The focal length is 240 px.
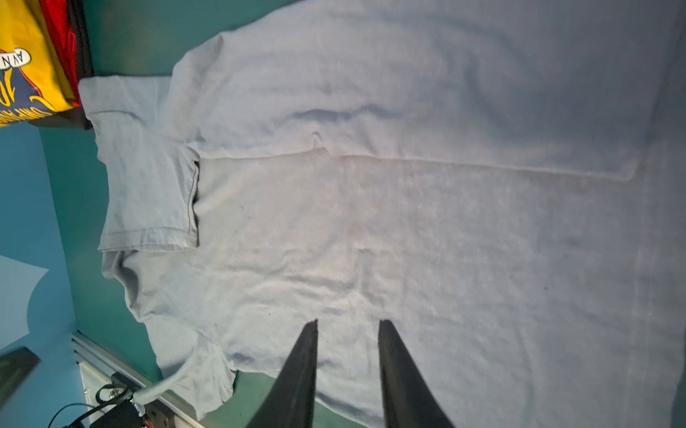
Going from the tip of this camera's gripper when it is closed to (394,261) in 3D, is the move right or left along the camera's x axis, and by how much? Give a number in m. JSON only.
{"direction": "right", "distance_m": 0.044}

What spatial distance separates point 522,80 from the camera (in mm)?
150

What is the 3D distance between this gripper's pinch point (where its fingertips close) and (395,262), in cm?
11.7

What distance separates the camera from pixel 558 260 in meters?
0.155

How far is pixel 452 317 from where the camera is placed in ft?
0.621

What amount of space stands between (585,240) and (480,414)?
14.9 cm

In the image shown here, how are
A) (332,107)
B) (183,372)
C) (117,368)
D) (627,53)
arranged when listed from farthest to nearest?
(117,368)
(183,372)
(332,107)
(627,53)

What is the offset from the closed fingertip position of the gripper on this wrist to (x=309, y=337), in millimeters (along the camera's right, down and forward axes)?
(-11, -7, -12)

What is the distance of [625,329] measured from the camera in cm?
14.6

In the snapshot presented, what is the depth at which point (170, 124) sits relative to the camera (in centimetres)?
28.7

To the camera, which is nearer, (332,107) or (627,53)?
(627,53)

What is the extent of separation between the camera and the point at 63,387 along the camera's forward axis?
0.580 metres

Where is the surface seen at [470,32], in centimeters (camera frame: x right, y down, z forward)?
(8.3, -10.4, 15.7)

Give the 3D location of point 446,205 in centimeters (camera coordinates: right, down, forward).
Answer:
(7.7, 0.2, 17.9)

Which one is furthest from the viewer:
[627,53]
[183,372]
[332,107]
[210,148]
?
[183,372]

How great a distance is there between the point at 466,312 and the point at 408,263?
5.4cm

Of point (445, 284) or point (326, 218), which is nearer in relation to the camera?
point (445, 284)

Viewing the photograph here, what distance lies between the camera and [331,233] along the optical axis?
0.735 feet

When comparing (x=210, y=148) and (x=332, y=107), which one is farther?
(x=210, y=148)

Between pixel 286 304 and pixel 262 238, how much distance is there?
73 millimetres

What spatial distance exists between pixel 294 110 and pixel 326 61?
47mm

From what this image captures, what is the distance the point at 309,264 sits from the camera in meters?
0.241

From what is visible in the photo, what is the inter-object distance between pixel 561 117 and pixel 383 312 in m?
0.184

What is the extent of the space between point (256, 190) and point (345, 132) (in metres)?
0.118

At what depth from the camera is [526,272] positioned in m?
0.164

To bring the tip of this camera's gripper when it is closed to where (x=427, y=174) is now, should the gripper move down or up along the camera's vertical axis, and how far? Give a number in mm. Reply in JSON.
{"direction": "up", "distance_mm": 69}

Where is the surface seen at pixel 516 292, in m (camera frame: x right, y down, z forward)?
(0.121, 0.060, 0.168)
